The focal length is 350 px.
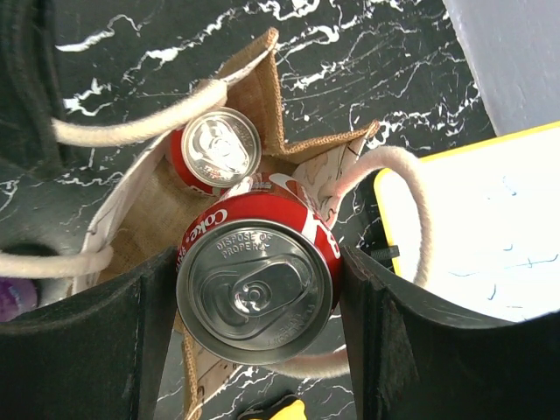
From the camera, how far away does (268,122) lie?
224 mm

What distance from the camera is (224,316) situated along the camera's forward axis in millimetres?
118

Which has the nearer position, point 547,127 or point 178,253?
point 178,253

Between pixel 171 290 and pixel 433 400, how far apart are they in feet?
0.305

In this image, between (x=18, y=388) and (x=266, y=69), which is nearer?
(x=18, y=388)

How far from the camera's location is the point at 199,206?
0.338 meters

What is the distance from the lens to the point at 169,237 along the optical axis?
1.081ft

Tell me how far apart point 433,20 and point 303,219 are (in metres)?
0.444

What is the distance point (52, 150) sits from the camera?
0.155 meters

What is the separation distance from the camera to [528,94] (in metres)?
0.434

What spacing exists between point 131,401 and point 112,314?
0.028 meters

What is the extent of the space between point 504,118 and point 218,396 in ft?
1.659

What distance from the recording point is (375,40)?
16.01 inches

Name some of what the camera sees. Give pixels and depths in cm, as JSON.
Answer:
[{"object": "red Coke can", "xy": [259, 292], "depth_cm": 11.6}]

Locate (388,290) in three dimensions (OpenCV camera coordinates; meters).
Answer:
(0.029, 0.021, 0.092)

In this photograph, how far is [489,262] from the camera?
1.227 ft

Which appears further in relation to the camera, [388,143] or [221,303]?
[388,143]

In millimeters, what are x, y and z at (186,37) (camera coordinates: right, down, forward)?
(-90, -170, 329)
